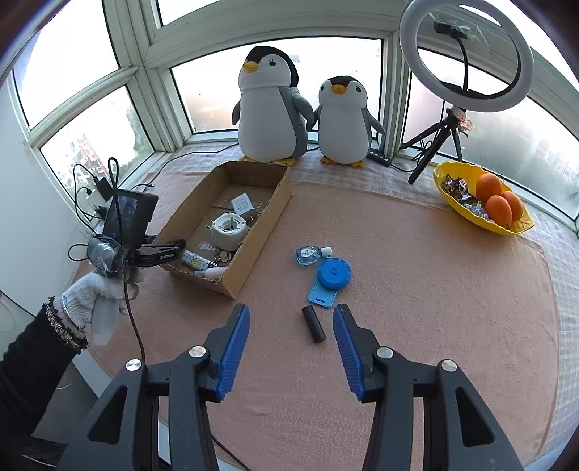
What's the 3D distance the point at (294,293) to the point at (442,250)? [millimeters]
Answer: About 273 millimeters.
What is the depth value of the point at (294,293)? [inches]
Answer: About 12.8 inches.
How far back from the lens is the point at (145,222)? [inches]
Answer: About 10.2 inches.
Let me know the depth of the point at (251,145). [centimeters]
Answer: About 49.8 centimeters.
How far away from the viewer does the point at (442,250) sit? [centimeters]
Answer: About 33.5 centimeters.
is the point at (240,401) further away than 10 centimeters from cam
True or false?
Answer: True.
